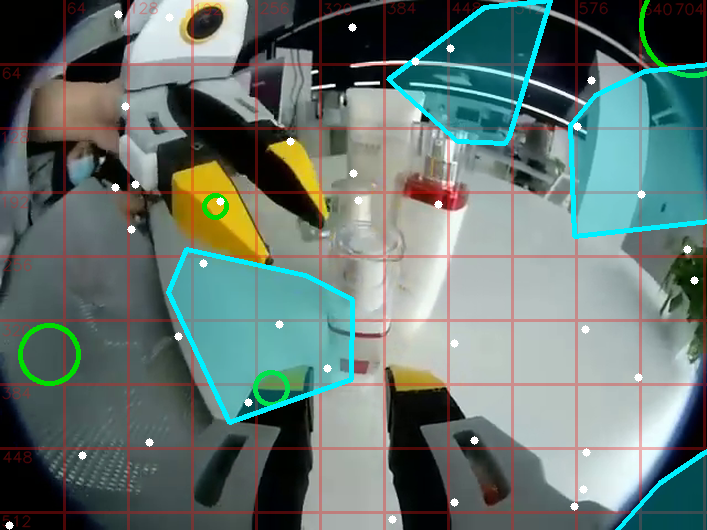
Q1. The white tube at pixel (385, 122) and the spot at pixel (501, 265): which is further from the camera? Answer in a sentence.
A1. The spot at pixel (501, 265) is the farther one.

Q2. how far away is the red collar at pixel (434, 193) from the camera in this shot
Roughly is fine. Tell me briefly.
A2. Estimated at 13 centimetres.

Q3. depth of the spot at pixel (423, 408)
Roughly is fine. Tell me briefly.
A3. Estimated at 7 centimetres.

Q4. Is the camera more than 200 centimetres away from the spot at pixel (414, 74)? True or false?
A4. true

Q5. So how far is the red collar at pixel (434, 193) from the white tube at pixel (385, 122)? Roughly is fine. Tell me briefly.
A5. Straight line: 6 centimetres.

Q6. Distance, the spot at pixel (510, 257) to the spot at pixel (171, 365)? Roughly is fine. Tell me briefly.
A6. Close to 46 centimetres.

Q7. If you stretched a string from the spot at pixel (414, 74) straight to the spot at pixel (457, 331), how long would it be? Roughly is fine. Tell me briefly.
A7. Roughly 560 centimetres in a straight line.

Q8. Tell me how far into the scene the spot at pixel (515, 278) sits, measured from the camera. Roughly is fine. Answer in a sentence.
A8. I'd estimate 27 centimetres.

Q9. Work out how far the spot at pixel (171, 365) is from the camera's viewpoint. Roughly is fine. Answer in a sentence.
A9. That's 15 centimetres.

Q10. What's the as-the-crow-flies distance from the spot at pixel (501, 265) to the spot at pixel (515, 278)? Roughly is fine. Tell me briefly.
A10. Straight line: 3 centimetres.

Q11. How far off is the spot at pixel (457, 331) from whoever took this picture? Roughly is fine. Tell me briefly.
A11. 20 centimetres.

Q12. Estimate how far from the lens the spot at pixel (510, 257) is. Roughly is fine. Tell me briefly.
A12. Roughly 31 centimetres from the viewpoint.

